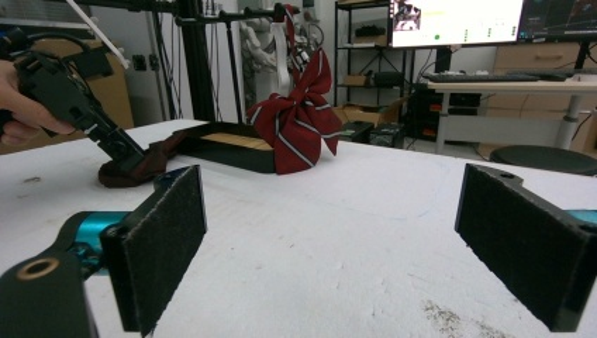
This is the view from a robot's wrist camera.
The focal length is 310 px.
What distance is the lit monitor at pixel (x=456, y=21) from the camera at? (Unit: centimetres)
The camera is separated from the lit monitor at pixel (x=456, y=21) by 148.2 centimetres.
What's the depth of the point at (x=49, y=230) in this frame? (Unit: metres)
The point at (x=49, y=230) appears at a camera distance of 0.261 metres.
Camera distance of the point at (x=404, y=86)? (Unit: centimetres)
Along the camera's viewing axis, the point at (x=404, y=86) is 290.1 centimetres out.
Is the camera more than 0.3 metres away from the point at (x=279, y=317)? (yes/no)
No
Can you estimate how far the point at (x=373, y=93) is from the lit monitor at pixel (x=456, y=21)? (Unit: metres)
The straight-line distance between the lit monitor at pixel (x=456, y=21) and the point at (x=373, y=93) is 1.761 metres.
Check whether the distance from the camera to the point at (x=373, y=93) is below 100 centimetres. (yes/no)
No
